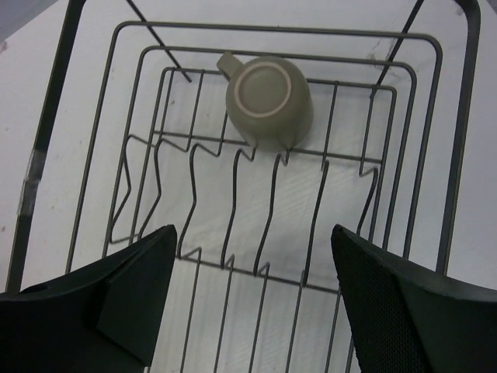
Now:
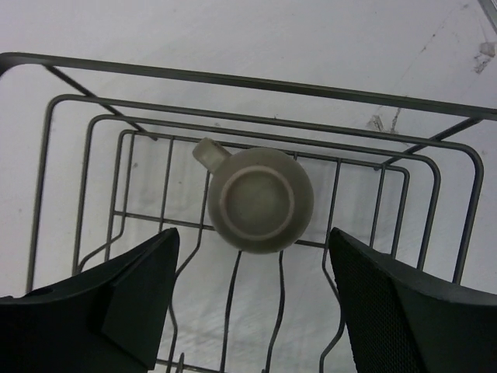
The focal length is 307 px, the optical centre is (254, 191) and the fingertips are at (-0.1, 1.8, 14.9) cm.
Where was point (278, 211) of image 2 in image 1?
[279, 94]
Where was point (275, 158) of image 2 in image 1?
[278, 59]
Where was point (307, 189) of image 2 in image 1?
[301, 76]
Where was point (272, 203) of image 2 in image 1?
[274, 88]
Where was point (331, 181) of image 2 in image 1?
[330, 101]
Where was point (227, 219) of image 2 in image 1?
[240, 104]
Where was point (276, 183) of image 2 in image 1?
[278, 73]
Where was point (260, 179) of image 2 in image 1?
[266, 71]
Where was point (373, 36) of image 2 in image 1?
out of view
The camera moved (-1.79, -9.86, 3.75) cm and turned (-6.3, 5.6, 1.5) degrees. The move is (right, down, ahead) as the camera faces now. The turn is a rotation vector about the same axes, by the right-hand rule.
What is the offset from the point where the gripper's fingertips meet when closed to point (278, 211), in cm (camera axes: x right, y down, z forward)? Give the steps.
Match in image 1: (279, 94)
Lens distortion: small
With the camera's turn undone = (279, 94) rotated by (6.3, -5.6, -1.5) degrees = (246, 55)
Shift in y = 55 − 211 = -156 px
Pixels from centre = 55 − 191 = -136 px
Depth = (focal length × move down − pixels from centre × move ahead) ÷ shift = (307 × (-9.86) − (-136) × 3.75) ÷ (-156) = (-3027.02 − (-510)) ÷ (-156) = -2517.02 ÷ (-156) = 16.1 cm
Right of the camera = (x − centre x) × depth ÷ focal length = (278 − 254) × 16.1 ÷ 307 = 1.3 cm
Down from the camera = (y − centre y) × depth ÷ focal length = (211 − 191) × 16.1 ÷ 307 = 1.0 cm
From the fingertips = (right, down, depth) − fingertips = (1.3, 1.0, 16.1) − (-0.1, 1.8, 14.9) = (1.4, -0.8, 1.2) cm
If I closed now, would that point be between the fingertips? maybe
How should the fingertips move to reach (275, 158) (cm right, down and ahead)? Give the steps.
Match in image 1: (278, 59)
Lens distortion: small
With the camera's turn undone = (278, 59) rotated by (6.3, -5.6, -1.5) degrees = (244, 17)
Shift in y = 17 − 158 = -141 px
Pixels from centre = 17 − 191 = -174 px
Depth = (focal length × move down − pixels from centre × move ahead) ÷ shift = (307 × (-9.86) − (-174) × 3.75) ÷ (-141) = (-3027.02 − (-652.5)) ÷ (-141) = -2374.52 ÷ (-141) = 16.8 cm
Right of the camera = (x − centre x) × depth ÷ focal length = (275 − 254) × 16.8 ÷ 307 = 1.1 cm
Down from the camera = (y − centre y) × depth ÷ focal length = (158 − 191) × 16.8 ÷ 307 = -1.8 cm
From the fingertips = (right, down, depth) − fingertips = (1.1, -1.8, 16.8) − (-0.1, 1.8, 14.9) = (1.2, -3.6, 1.9) cm
If I closed now, would that point be between the fingertips? no
